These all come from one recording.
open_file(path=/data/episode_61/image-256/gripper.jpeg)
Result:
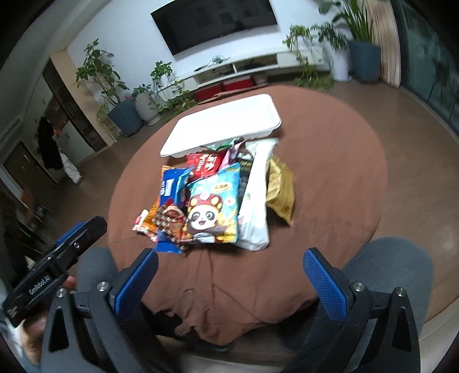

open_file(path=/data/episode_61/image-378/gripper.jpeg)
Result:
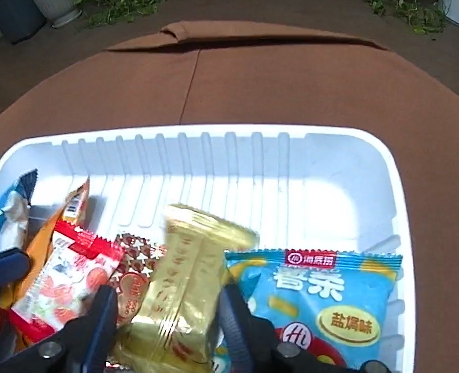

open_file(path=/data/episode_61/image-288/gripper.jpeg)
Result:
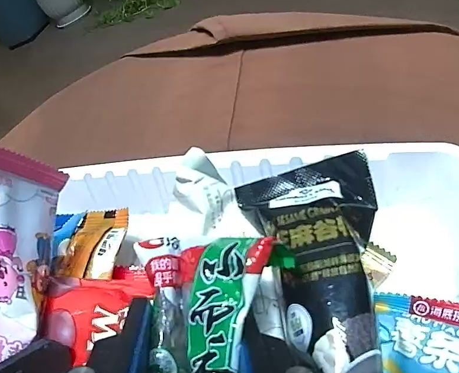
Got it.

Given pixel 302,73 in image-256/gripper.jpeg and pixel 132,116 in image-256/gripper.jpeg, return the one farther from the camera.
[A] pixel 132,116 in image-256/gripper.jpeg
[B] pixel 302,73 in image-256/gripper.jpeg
[A]

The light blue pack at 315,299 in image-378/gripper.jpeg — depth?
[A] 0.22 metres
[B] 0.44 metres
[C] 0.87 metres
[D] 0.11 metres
[D]

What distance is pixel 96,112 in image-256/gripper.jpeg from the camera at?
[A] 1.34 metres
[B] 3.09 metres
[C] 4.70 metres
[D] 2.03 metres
[D]

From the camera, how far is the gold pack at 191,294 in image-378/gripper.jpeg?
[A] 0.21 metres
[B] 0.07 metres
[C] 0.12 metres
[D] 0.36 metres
[C]

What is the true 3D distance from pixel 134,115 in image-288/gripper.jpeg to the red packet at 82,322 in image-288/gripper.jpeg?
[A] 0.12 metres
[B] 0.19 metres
[B]

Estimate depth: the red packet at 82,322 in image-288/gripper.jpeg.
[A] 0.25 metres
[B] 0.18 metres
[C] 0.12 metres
[C]

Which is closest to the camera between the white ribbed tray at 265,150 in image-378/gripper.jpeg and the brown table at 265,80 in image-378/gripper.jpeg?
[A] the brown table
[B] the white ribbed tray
[B]

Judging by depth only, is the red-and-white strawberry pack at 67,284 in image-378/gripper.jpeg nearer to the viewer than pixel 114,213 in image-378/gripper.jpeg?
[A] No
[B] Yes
[B]

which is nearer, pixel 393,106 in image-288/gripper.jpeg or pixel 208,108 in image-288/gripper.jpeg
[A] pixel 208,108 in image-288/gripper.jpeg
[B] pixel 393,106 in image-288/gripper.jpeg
[B]

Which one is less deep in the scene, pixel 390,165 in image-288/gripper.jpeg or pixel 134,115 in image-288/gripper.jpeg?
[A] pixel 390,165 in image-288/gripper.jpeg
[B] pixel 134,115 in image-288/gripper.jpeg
[A]

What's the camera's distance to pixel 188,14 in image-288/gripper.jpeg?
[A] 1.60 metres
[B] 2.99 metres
[A]

